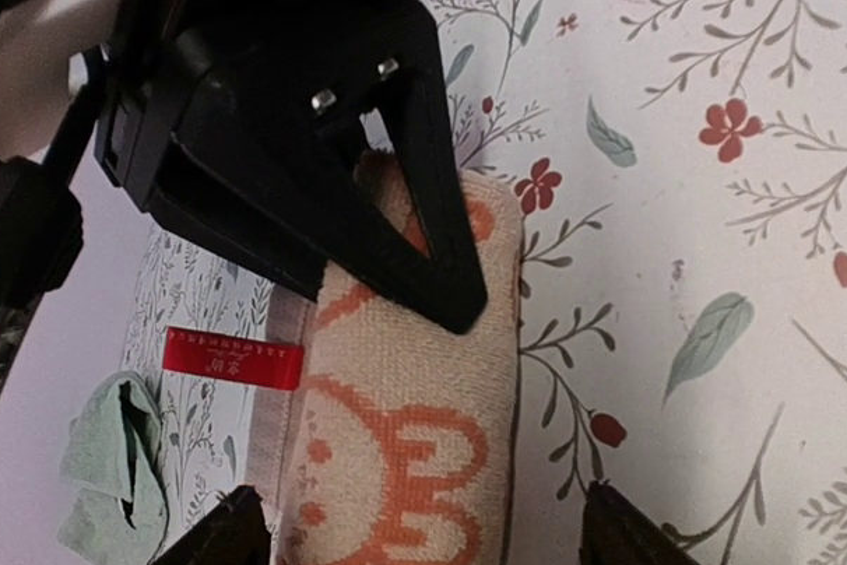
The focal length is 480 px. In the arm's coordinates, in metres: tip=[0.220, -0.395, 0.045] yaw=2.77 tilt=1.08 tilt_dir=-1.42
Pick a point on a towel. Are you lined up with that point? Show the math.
Towel: at (393, 505)
Where the gripper would land, going straight down: (424, 512)
Error right in the picture ≈ -0.001 m
Error up in the picture ≈ 0.002 m
Picture right, in the arm's axes = (cos(yaw), sin(yaw)) = (cos(2.77), sin(2.77)) = (-0.932, 0.363)
Picture up, in the arm's axes = (-sin(yaw), cos(yaw)) = (-0.363, -0.932)
Move = error right * picture right + error up * picture up = -0.001 * (-0.932, 0.363) + 0.002 * (-0.363, -0.932) = (0.000, -0.002) m
Target = tip + move = (0.220, -0.395) + (0.000, -0.002) = (0.220, -0.397) m
Length of the move = sqrt(0.000^2 + (-0.002)^2) = 0.002 m
Lined up (within 0.02 m)? 0.002 < 0.02, so yes
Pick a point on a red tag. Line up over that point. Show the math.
Red tag: at (217, 355)
Where the gripper would land, going straight down: (424, 512)
Error right in the picture ≈ -0.072 m
Error up in the picture ≈ 0.043 m
Picture right, in the arm's axes = (cos(yaw), sin(yaw)) = (cos(2.77), sin(2.77)) = (-0.932, 0.363)
Picture up, in the arm's axes = (-sin(yaw), cos(yaw)) = (-0.363, -0.932)
Move = error right * picture right + error up * picture up = -0.072 * (-0.932, 0.363) + 0.043 * (-0.363, -0.932) = (0.051, -0.066) m
Target = tip + move = (0.220, -0.395) + (0.051, -0.066) = (0.271, -0.461) m
Length of the move = sqrt(0.051^2 + (-0.066)^2) = 0.083 m
Lined up before moving (within 0.02 m)? 0.083 >= 0.02, so no
